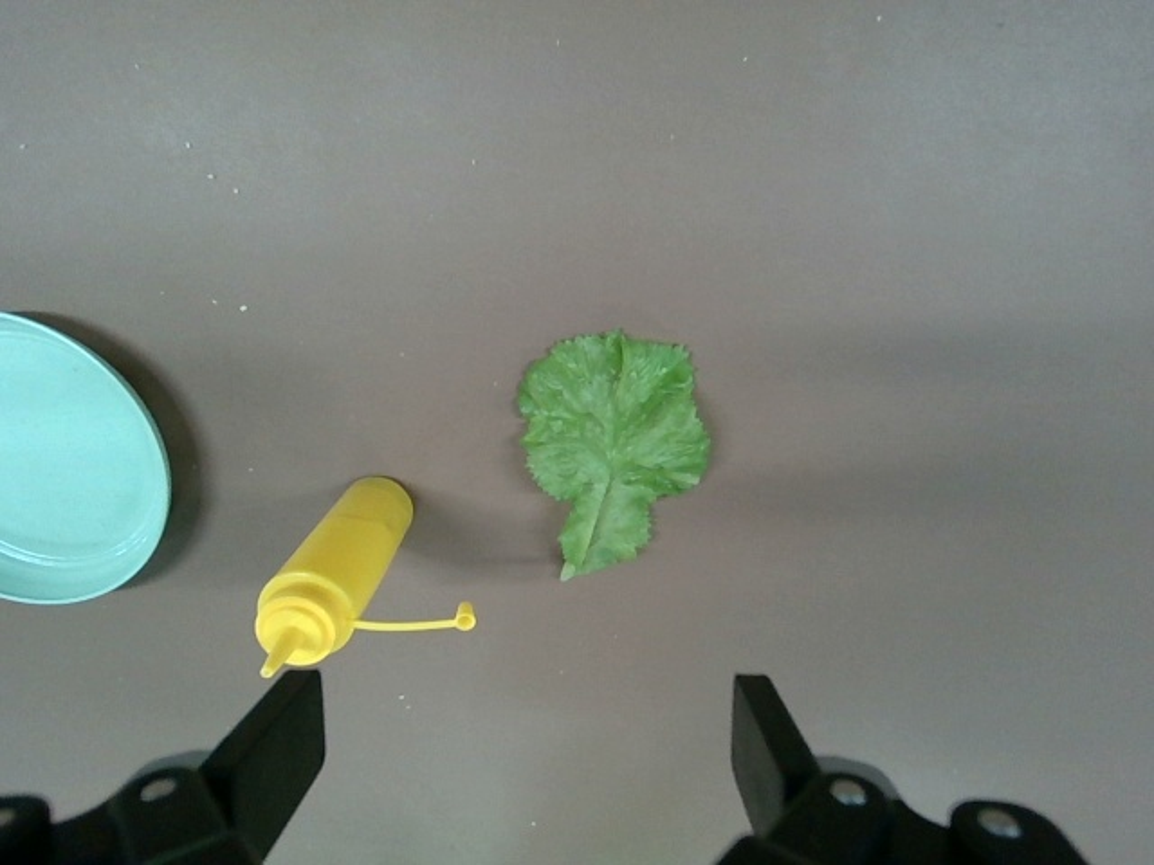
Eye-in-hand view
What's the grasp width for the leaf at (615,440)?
Approximately 0.111 m
